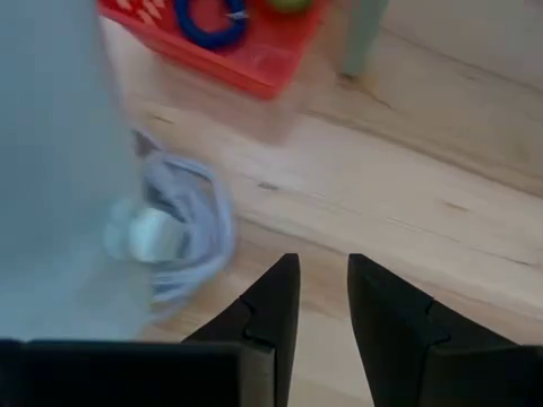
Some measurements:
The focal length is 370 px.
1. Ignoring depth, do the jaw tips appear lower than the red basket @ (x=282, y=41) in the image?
yes
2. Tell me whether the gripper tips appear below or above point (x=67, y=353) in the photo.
above
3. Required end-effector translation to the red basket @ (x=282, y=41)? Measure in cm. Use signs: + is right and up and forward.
(-1.5, 7.2, 16.9)
